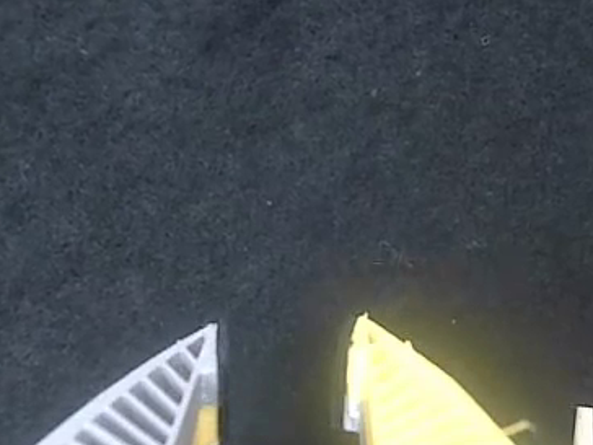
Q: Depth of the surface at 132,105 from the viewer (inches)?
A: Approximately 6.9 in.
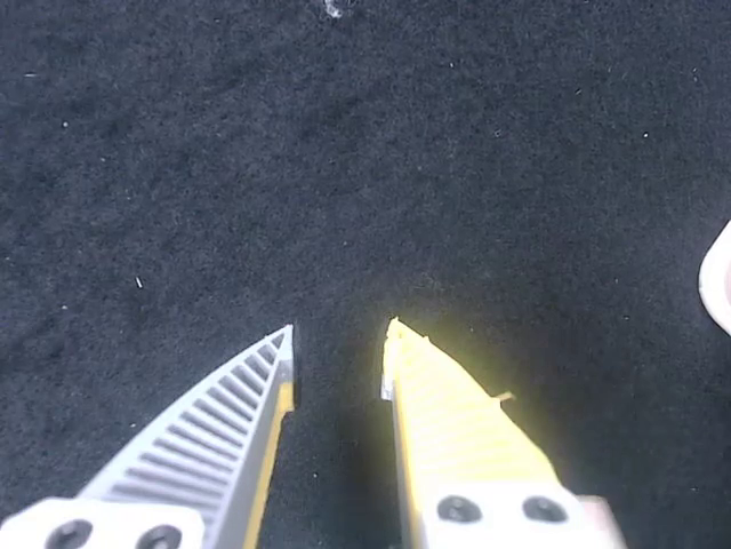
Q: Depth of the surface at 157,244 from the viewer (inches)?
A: Approximately 6.6 in.
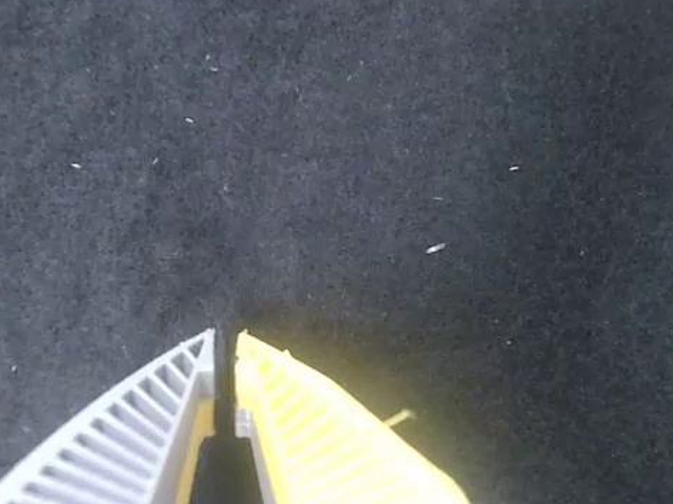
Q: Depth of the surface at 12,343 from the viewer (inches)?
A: Approximately 5.1 in.
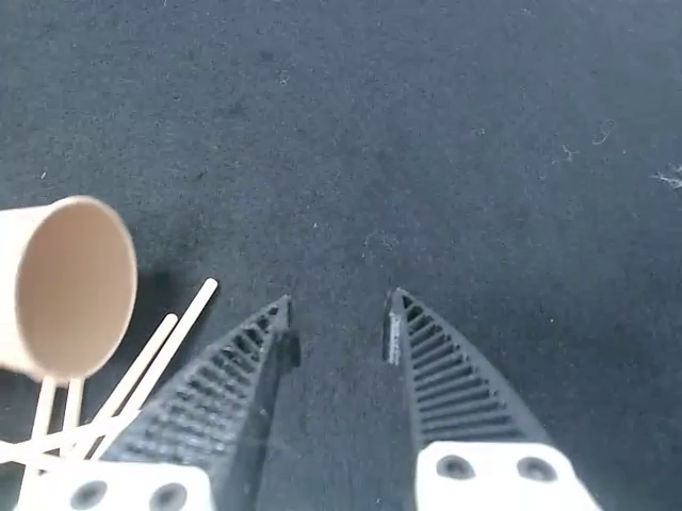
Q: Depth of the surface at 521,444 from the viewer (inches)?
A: Approximately 3.3 in.
